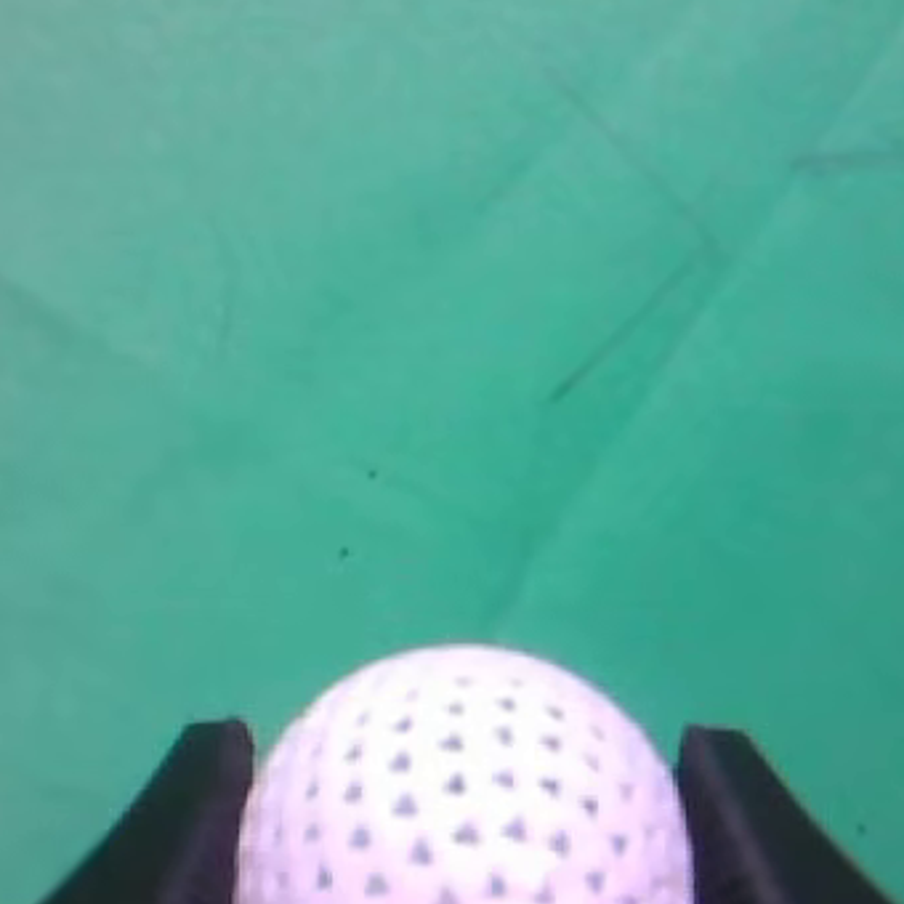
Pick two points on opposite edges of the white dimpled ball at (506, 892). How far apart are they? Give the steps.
Real size: about 3.5 cm
Edges: (237, 892), (692, 892)
Apparent size = 692 - 237 = 455 px
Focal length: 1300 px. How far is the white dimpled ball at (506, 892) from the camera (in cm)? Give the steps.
Depth = focal length * real size / apparent size = 1300 * 3.5 / 455 = 10.0 cm
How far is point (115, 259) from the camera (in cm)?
16.5
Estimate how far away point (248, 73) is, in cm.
16.7
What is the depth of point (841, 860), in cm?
9.4
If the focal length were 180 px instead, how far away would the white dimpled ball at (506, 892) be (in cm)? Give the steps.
Depth = focal length * real size / apparent size = 180 * 3.5 / 455 = 1.4 cm
